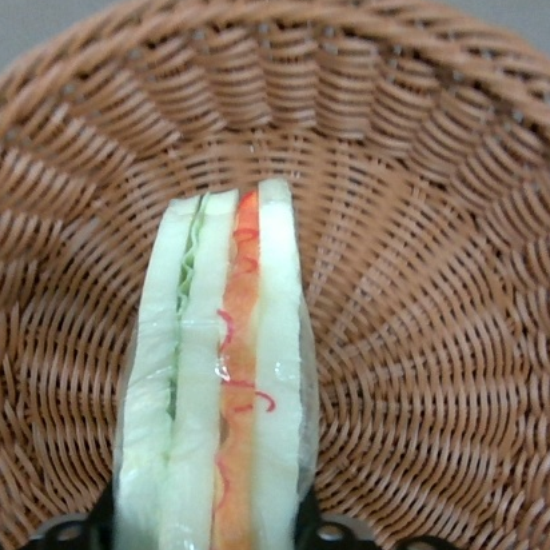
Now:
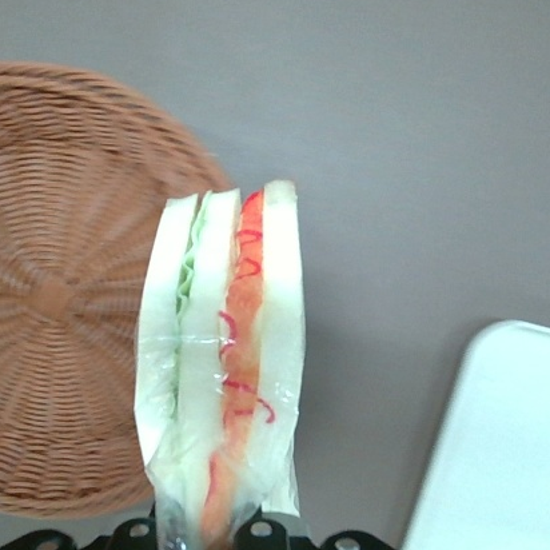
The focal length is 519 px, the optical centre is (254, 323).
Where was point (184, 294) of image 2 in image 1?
moved
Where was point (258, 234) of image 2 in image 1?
moved
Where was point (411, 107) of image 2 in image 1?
out of view
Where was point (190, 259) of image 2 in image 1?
moved
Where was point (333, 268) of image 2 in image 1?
out of view
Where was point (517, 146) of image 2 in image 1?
out of view
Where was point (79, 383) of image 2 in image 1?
hidden
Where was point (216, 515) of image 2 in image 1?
moved
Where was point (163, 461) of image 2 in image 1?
moved
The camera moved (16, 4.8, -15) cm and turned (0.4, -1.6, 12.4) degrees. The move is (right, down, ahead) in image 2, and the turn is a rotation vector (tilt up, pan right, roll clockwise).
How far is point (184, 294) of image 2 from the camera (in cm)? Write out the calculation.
Match in image 1: it moved, so can't triangulate
Depth by eye ≈ 14.8 cm
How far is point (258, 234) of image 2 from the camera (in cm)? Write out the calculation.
Match in image 1: it moved, so can't triangulate
Depth by eye ≈ 16.1 cm
